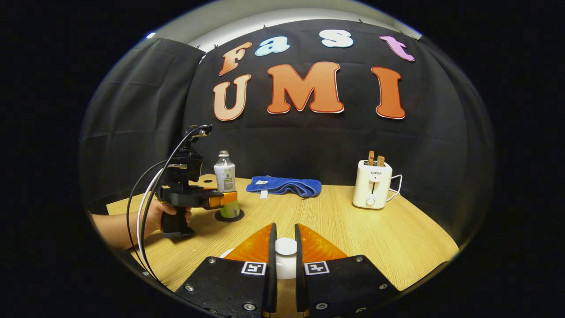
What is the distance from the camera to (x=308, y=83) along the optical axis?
58.7 cm

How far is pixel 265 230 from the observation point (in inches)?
5.10

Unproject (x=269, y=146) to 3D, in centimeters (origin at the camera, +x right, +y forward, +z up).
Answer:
(-7.5, 74.0, 9.4)

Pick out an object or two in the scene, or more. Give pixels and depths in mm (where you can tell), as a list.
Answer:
- blue cloth (284, 185): 628 mm
- teacup lid (285, 256): 91 mm
- white toaster (373, 187): 390 mm
- wooden table (397, 238)

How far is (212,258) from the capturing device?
0.066m

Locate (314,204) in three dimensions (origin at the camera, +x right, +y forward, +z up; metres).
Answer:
(0.120, 0.507, -0.183)

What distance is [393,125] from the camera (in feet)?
1.553

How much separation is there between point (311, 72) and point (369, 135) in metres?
0.451

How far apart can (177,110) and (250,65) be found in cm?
69.2

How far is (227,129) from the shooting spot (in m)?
0.799

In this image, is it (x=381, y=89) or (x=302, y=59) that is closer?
(x=381, y=89)

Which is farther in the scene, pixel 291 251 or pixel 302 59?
pixel 302 59

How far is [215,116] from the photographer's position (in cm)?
81.4

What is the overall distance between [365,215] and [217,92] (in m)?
1.115

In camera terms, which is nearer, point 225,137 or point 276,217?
point 276,217

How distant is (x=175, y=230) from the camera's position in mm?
220

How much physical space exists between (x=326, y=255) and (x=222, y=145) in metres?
0.891

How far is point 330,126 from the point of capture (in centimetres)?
60.9
